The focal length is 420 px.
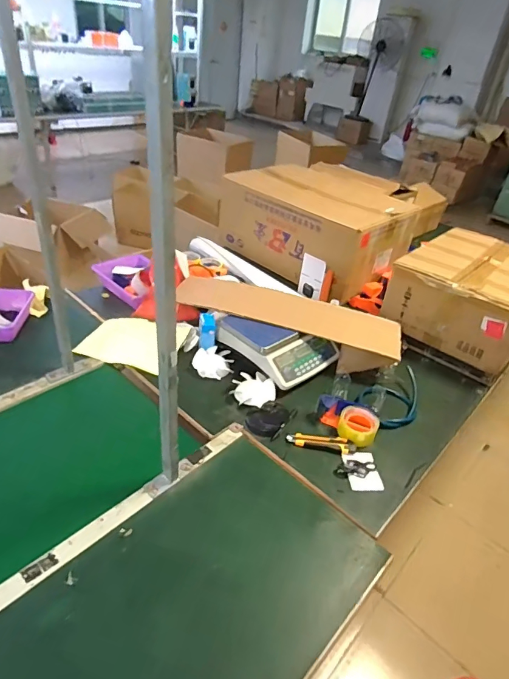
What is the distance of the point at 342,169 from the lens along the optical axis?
1.98m

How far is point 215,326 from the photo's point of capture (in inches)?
46.46

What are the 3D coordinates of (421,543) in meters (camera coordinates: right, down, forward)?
(0.613, 0.749, 1.556)

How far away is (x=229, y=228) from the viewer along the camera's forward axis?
1748mm

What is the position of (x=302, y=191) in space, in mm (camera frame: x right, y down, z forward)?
(181, -562, 1609)

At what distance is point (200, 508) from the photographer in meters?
0.80

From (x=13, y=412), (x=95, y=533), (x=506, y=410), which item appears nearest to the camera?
(x=95, y=533)

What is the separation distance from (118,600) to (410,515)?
1.25 meters

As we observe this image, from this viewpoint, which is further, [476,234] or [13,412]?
[476,234]

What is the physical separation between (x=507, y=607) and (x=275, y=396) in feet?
3.65

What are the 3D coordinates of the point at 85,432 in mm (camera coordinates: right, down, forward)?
(-451, 247, 1133)

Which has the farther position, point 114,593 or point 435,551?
point 435,551

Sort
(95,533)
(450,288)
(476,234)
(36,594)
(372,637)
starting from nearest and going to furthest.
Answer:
(36,594) → (95,533) → (450,288) → (372,637) → (476,234)

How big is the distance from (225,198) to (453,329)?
101.4 cm

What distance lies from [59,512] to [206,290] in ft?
2.42

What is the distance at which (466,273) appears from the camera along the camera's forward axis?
4.078 feet

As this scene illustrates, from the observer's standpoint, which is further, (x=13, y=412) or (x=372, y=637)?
(x=372, y=637)

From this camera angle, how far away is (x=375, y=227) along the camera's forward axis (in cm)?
139.1

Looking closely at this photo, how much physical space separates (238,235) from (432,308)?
2.657 ft

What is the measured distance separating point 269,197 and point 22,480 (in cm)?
116.6

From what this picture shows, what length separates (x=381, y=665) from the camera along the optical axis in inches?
49.72

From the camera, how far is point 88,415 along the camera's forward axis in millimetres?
1134

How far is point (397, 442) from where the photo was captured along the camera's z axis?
1.02 m
